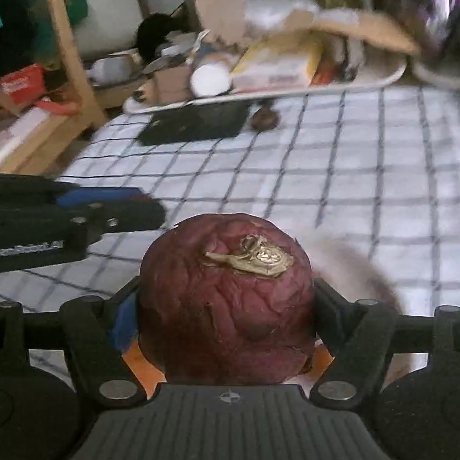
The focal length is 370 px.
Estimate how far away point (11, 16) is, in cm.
84.3
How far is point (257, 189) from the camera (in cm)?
34.6
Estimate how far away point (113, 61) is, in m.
0.965
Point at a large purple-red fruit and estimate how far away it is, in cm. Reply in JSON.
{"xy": [227, 288], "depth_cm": 10.3}
